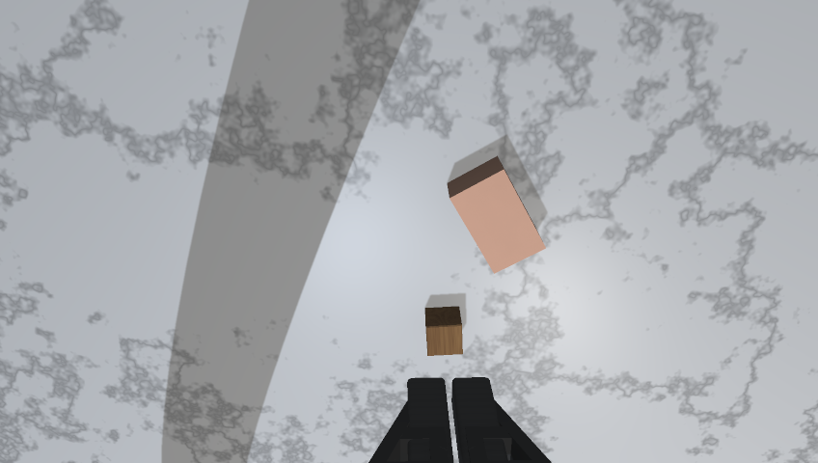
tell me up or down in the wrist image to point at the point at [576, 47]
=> In the gripper's camera frame, the direction toward the point at [576, 47] is up.
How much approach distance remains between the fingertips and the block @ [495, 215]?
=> Ignoring sideways offset, the block @ [495, 215] is ahead of the fingertips along the gripper's pointing direction by 0.247 m.
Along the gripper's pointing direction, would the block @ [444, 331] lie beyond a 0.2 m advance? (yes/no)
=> yes
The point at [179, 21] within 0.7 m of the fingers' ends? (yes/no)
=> yes
